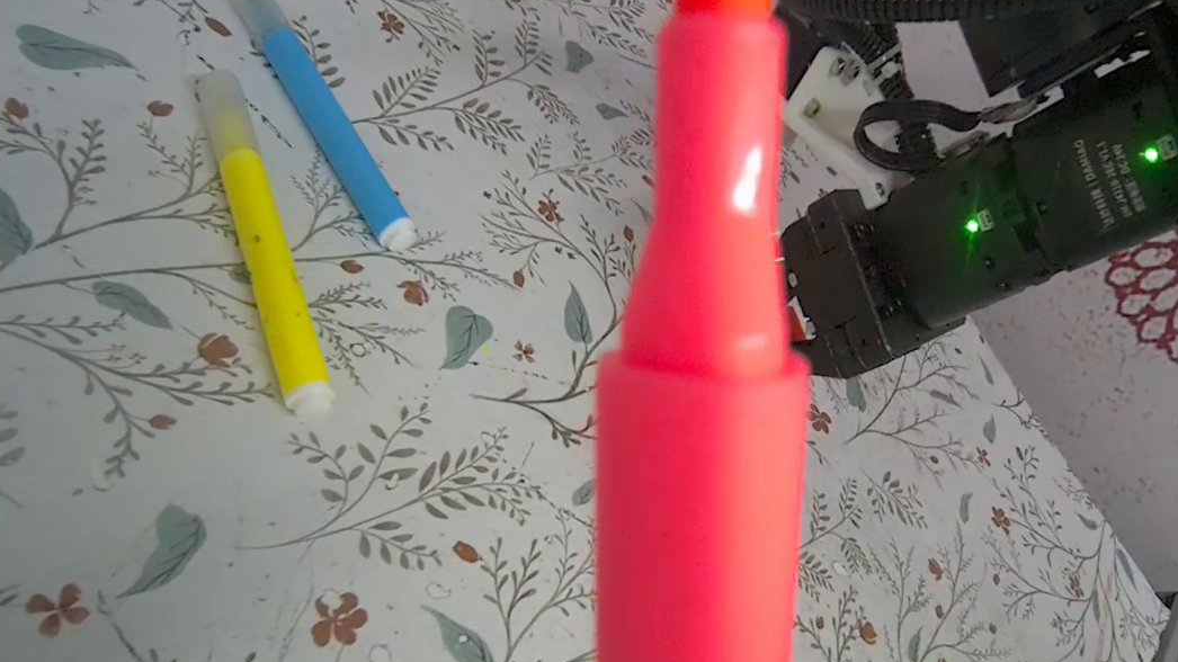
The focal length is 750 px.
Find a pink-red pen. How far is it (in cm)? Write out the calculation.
Position in the image: (706, 376)
Edges: (596, 509), (799, 510)
Size in the image = √((799 − 596)² + (510 − 509)²) = 203 px
Real size ≈ 1.5 cm
Depth = focal length × real size ÷ size in the image = 750 × 1.5 ÷ 203 = 5.5 cm
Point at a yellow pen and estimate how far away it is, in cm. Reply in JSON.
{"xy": [293, 343], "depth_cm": 25.4}
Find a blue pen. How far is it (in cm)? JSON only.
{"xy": [278, 43], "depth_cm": 31.2}
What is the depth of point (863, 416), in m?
0.46
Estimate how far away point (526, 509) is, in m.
0.29
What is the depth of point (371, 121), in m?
0.34
